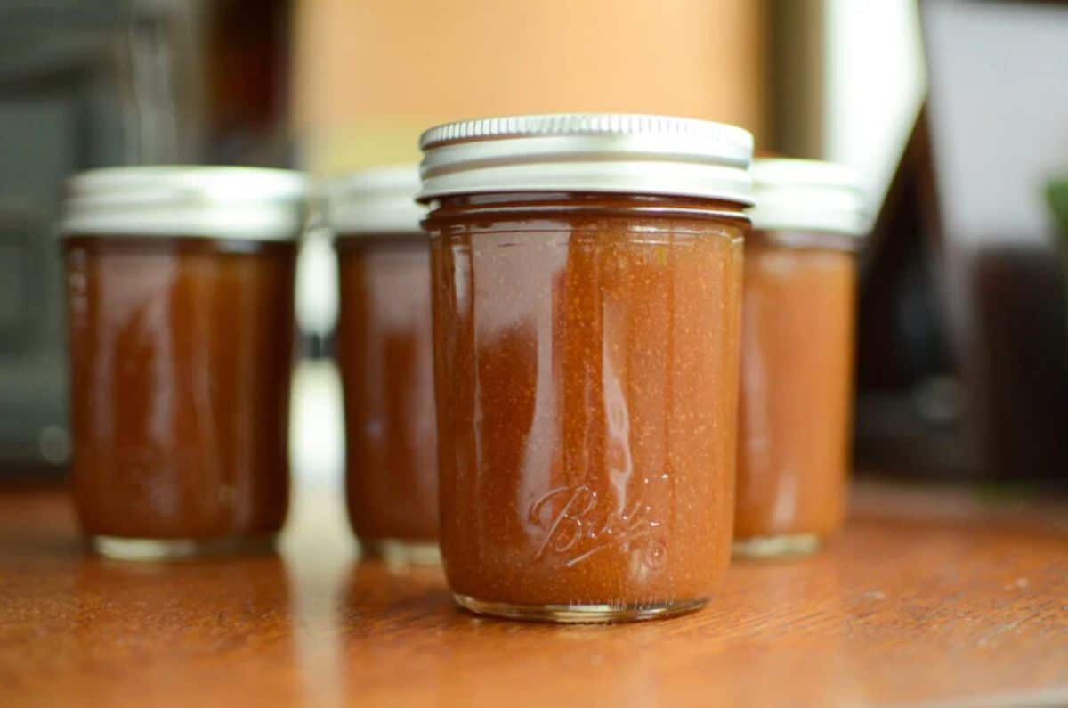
**Question:** Between pixel (x=356, y=402) and the glass jar at (x=587, y=358), which is at greater depth?
**Answer:** Pixel (x=356, y=402).

**Question:** Between the jar base at (x=578, y=611) and pixel (x=105, y=226), which is at greater depth?
**Answer:** Pixel (x=105, y=226).

**Question:** Does the gap between the lens and pixel (x=482, y=191) exceed 28 cm? (yes/no)
**Answer:** Yes.

**Question:** Range to the silver metal lid at (x=588, y=155)?
**Answer:** 42.0 cm.

**Question:** Could you estimate how far pixel (x=557, y=256) is from the camera?
**Answer:** 42.2 cm.

